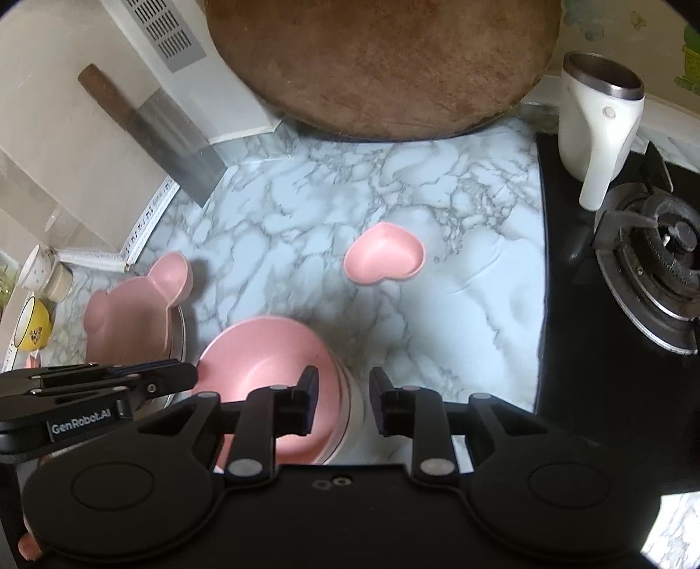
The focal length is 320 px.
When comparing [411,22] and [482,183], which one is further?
[482,183]

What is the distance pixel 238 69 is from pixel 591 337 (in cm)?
47.4

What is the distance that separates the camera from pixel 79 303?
1.692 feet

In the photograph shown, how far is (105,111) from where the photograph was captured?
11.73 inches

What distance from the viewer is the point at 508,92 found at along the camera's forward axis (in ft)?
0.921

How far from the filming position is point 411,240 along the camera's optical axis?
30.4cm

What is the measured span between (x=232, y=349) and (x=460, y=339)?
0.183m

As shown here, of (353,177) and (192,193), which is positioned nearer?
(353,177)

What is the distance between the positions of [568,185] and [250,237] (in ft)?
1.297

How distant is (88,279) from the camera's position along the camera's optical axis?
542mm

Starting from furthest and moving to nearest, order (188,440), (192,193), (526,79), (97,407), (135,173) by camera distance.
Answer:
(192,193), (135,173), (526,79), (97,407), (188,440)

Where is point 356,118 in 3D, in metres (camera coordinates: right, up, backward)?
(0.017, 0.231, -0.374)

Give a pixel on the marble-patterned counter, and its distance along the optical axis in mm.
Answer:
(460, 307), 277 mm

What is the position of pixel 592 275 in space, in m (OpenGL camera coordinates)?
(0.232, 0.021, -0.238)

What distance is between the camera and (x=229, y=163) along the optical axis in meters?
0.506

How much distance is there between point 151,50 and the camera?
0.302 meters

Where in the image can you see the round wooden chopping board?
[385,66]

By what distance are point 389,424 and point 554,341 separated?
0.680 ft

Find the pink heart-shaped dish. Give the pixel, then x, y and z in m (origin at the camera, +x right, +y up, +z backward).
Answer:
[385, 256], at (0.042, 0.041, -0.321)

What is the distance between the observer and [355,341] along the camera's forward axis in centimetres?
29.4
